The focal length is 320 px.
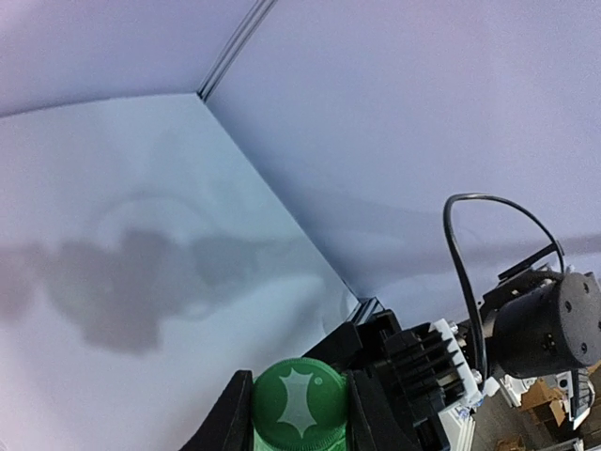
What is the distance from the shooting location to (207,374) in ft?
1.396

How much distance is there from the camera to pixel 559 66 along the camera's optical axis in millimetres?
422

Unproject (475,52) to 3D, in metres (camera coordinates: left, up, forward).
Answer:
(-0.348, 0.332, 0.502)

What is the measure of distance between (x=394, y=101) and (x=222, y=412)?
667 millimetres

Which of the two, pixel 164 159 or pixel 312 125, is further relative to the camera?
pixel 312 125

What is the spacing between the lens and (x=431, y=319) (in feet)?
2.421

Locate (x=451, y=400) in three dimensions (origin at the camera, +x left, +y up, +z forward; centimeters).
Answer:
(-5.6, -6.6, 9.5)

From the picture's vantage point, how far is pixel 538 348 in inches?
5.18

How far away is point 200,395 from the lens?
0.400 m

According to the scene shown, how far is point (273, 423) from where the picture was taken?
7.6cm

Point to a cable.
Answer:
(463, 273)

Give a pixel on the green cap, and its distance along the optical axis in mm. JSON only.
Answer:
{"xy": [300, 401], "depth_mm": 79}

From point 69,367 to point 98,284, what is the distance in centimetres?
13.0

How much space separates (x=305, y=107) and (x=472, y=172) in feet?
1.334

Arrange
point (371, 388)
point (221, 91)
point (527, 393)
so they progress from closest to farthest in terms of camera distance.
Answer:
1. point (371, 388)
2. point (221, 91)
3. point (527, 393)

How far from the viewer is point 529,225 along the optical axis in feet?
1.816

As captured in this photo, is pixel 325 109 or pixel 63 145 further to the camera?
pixel 325 109

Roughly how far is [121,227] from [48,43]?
35.2 cm

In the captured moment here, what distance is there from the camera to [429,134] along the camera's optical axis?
60.9 cm
